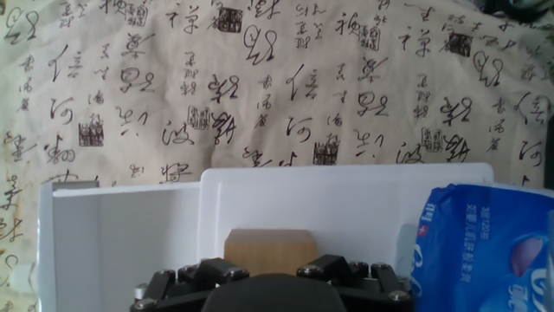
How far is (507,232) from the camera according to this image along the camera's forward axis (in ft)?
0.658

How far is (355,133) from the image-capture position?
511 millimetres

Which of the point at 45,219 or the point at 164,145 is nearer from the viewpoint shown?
the point at 45,219

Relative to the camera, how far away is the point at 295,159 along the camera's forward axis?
50.7 cm

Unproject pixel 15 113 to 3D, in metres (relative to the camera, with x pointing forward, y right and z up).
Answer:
(0.493, -0.332, 0.050)

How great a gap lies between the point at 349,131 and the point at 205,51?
21.4cm

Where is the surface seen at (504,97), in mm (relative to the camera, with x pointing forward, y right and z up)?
(518, 296, 72)

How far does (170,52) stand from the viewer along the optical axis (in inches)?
19.89

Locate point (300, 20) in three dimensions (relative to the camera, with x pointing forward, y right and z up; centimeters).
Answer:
(51.5, 2.8, 17.4)

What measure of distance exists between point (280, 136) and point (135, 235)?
21.0 centimetres

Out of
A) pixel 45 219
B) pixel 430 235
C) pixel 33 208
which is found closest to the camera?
pixel 430 235

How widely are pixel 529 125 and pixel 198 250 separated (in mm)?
459

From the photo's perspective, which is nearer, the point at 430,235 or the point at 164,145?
the point at 430,235

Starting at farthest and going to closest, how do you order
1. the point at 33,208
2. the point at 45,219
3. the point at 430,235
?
1. the point at 33,208
2. the point at 45,219
3. the point at 430,235

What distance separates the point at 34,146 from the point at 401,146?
1.530ft

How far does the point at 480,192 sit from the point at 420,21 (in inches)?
14.74

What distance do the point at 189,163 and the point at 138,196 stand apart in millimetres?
100

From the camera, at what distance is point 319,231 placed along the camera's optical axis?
1.004 feet

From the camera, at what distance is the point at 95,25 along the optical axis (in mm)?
502

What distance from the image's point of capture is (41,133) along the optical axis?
1.619ft

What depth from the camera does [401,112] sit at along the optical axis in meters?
0.515

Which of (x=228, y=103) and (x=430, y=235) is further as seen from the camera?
(x=228, y=103)

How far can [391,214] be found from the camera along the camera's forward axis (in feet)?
1.015
